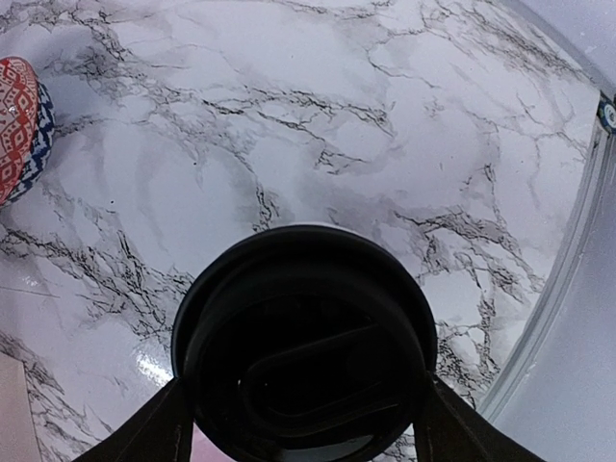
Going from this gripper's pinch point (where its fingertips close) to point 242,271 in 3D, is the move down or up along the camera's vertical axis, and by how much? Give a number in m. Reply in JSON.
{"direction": "up", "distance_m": 0.039}

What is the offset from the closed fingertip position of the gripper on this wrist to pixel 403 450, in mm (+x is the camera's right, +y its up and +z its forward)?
(79, -120, 115)

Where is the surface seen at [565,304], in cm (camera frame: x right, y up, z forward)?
(24.0, -6.8, 22.8)

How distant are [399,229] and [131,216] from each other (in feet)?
0.60

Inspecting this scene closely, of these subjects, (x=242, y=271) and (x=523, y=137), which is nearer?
(x=242, y=271)

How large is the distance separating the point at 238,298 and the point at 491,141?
21.7 cm

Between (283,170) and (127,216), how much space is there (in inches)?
4.45

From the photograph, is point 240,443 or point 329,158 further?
point 329,158

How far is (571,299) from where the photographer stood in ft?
0.75

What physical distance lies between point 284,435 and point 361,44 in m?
0.24

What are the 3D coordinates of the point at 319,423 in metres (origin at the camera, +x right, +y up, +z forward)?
(0.006, -0.058, 0.087)

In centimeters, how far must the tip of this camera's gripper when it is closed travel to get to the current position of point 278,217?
13.2

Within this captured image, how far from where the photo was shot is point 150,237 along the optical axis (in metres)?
0.21

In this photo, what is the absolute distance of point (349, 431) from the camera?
0.09m

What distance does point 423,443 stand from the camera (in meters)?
0.08

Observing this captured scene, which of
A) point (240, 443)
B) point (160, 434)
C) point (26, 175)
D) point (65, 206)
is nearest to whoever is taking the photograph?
point (160, 434)

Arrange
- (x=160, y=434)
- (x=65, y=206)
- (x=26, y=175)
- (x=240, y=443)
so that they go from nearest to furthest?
(x=160, y=434) < (x=240, y=443) < (x=26, y=175) < (x=65, y=206)

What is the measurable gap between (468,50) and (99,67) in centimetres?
29.3

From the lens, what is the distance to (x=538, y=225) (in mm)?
211

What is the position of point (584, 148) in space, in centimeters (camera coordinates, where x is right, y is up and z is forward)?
(25.1, 7.1, 21.2)

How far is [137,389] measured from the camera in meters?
0.21

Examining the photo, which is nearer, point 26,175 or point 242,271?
point 242,271

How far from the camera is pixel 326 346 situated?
86mm

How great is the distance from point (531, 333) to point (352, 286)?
0.23 meters

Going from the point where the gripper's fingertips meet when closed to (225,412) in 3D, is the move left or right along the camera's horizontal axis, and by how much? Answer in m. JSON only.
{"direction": "left", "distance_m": 0.025}

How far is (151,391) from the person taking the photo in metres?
0.21

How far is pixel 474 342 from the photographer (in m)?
0.21
